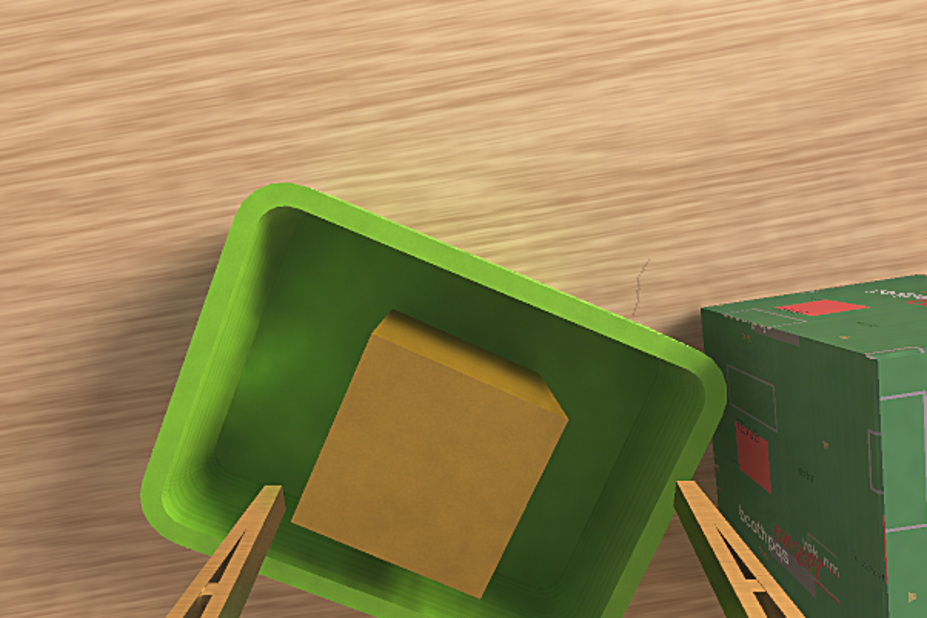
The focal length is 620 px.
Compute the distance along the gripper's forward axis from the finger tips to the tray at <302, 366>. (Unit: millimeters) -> Roughly 91 millimeters ahead of the tips.
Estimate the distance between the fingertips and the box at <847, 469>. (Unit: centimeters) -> The fingertips are 8.8 centimeters from the box at <847, 469>.
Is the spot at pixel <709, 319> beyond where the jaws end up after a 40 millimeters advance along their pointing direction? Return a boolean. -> True
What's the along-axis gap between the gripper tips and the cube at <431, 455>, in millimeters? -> Approximately 34 millimeters.
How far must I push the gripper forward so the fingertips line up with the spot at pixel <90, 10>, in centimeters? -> Around 11.8 centimeters to go.
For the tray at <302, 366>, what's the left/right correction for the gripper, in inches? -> Roughly 2.4 inches to the left for the tray at <302, 366>.
